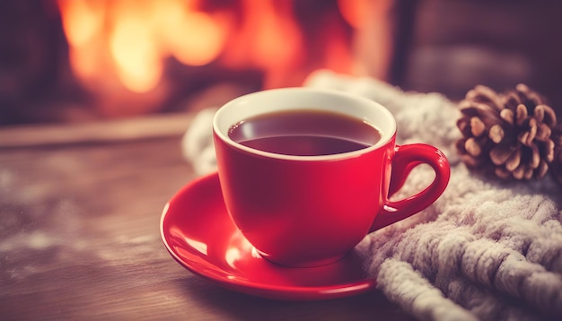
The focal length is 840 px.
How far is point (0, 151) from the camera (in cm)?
52.0
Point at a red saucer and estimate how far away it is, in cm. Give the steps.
Pixel: (239, 259)
Endpoints: (162, 214), (363, 291)
Size in the image = √((363 − 162)² + (291 − 214)²) = 215 px
Physical size ≈ 10.3 cm
Depth = focal length × physical size / size in the image = 840 × 10.3 / 215 = 40.2 cm
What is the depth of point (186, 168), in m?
0.507
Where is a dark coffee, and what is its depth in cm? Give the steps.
Pixel: (305, 133)
Endpoints: (228, 131), (379, 134)
Size in the image = √((379 − 228)² + (134 − 131)²) = 151 px
Physical size ≈ 7.6 cm
Depth = focal length × physical size / size in the image = 840 × 7.6 / 151 = 42.3 cm
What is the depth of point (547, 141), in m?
0.417
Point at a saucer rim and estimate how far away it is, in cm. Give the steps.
Pixel: (259, 286)
Endpoints: (160, 223), (364, 291)
Size in the image = √((364 − 160)² + (291 − 223)²) = 215 px
Physical size ≈ 9.5 cm
Depth = focal length × physical size / size in the image = 840 × 9.5 / 215 = 37.1 cm
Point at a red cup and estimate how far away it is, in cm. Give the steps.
Pixel: (317, 185)
Endpoints: (220, 179), (446, 183)
Size in the image = √((446 − 220)² + (183 − 179)²) = 226 px
Physical size ≈ 10.3 cm
Depth = focal length × physical size / size in the image = 840 × 10.3 / 226 = 38.3 cm
